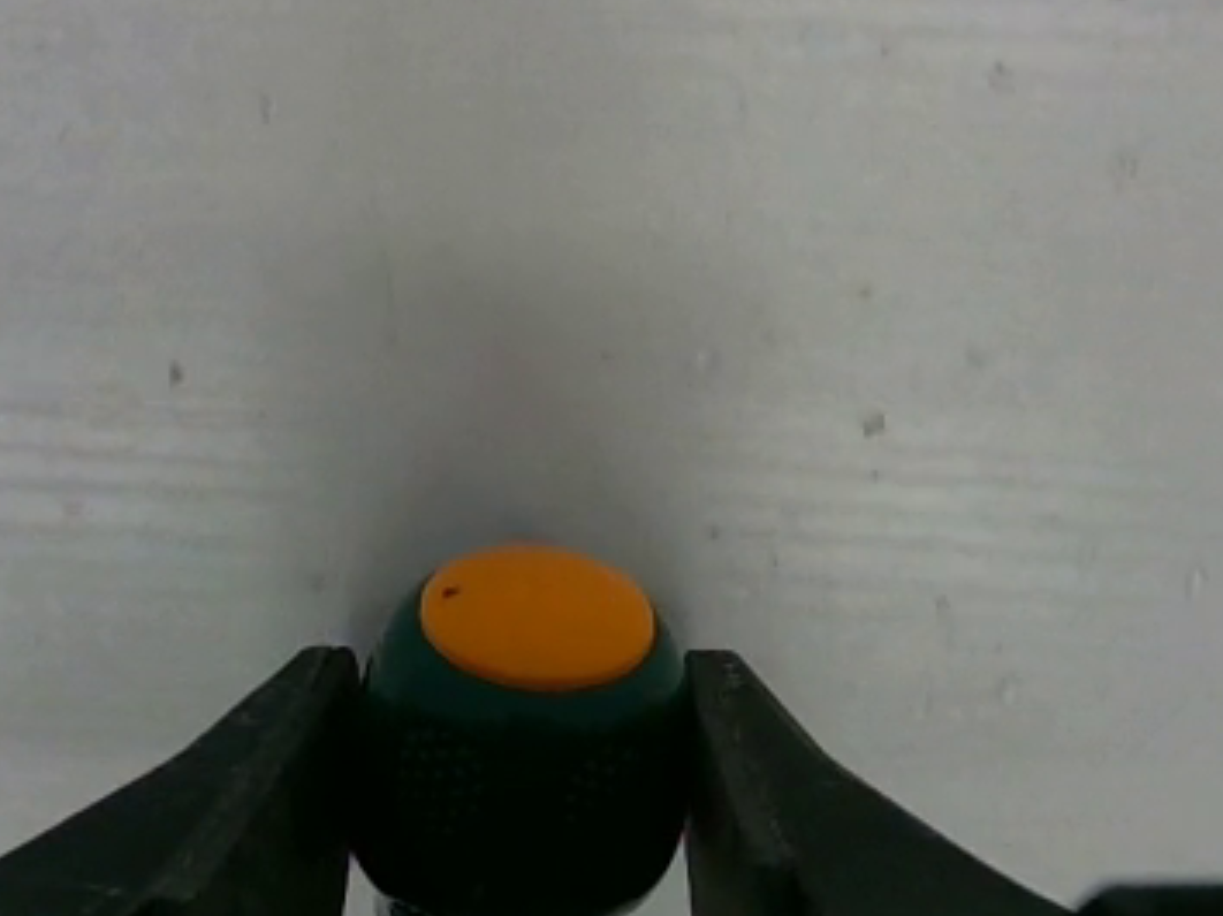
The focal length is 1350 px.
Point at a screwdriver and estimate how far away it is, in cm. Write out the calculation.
Pixel: (509, 782)
Endpoints: (361, 867), (668, 867)
Size in the image = 668 - 361 = 307 px
True size ~ 2.9 cm
Distance = focal length * true size / size in the image = 1350 * 2.9 / 307 = 12.8 cm
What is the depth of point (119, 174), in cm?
13.5
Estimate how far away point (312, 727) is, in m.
0.119
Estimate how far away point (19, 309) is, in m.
0.139
